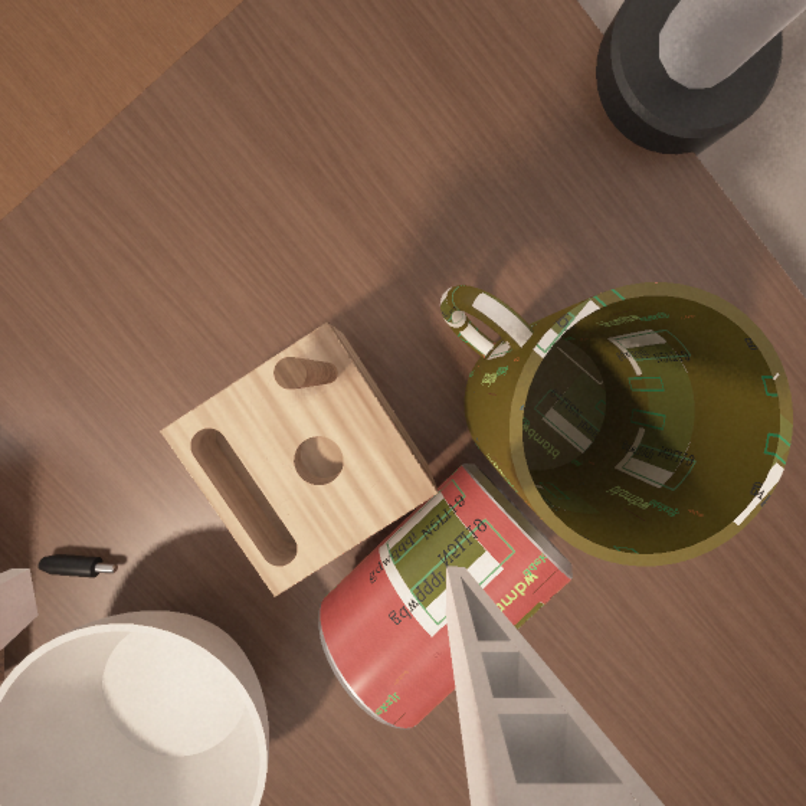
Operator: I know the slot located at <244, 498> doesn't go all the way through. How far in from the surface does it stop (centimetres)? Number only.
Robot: 2.7
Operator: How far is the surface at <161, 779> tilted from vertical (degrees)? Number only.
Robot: 33
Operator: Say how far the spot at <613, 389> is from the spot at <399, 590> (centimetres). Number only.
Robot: 15.8
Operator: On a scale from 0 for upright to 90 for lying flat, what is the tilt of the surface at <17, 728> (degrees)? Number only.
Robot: 18
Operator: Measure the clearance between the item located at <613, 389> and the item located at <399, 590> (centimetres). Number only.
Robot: 0.5
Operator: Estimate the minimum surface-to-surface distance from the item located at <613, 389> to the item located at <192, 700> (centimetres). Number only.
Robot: 15.6
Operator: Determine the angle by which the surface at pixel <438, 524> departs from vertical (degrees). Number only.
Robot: 32
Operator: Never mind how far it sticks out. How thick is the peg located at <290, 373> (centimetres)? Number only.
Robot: 0.9
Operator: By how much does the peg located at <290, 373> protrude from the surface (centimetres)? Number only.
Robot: 6.7
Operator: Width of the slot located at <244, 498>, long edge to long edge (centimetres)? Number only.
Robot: 1.6
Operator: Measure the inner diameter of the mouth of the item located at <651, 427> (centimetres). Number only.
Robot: 8.4
